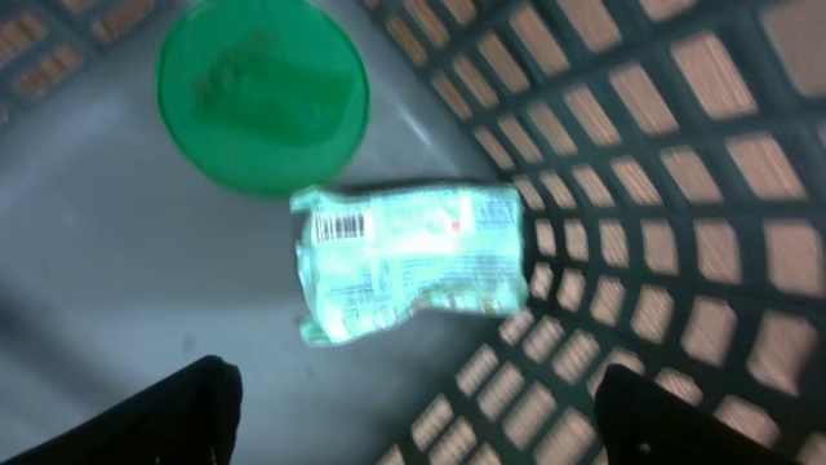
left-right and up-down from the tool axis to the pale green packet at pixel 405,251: Left 0.004 m, down 0.029 m.
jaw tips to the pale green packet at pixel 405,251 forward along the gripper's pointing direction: 0.116 m.
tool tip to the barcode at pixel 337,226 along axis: 0.113 m.
